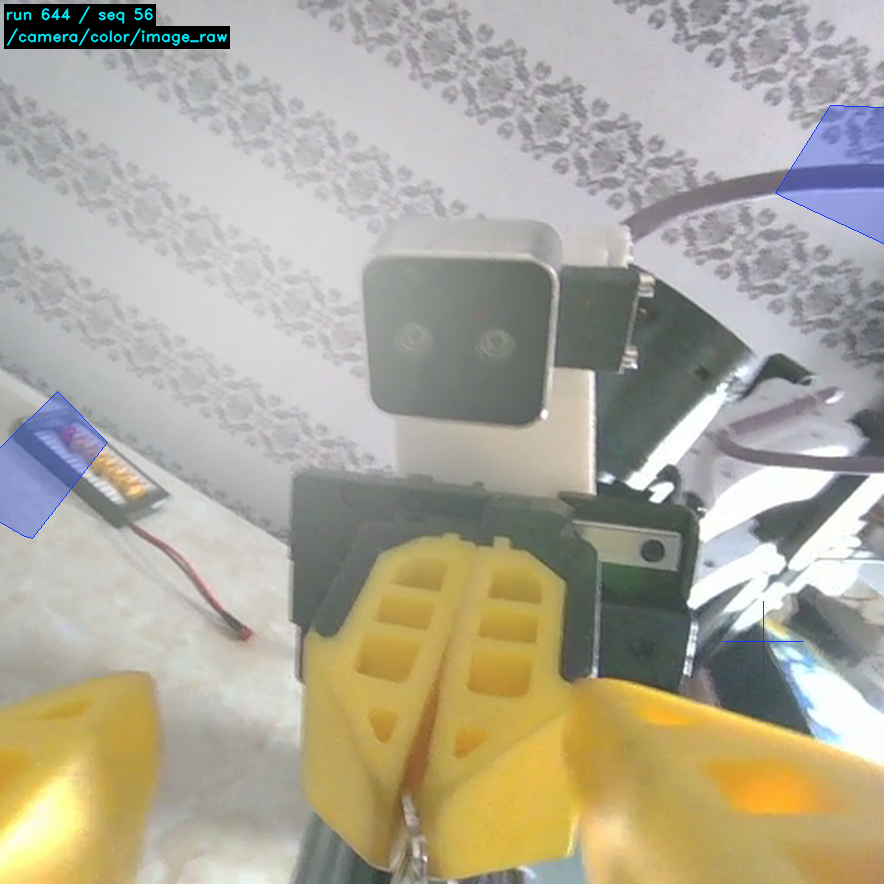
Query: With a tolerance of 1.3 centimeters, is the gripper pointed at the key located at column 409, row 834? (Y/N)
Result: N.
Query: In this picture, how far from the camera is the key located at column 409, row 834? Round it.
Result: 11 centimeters.
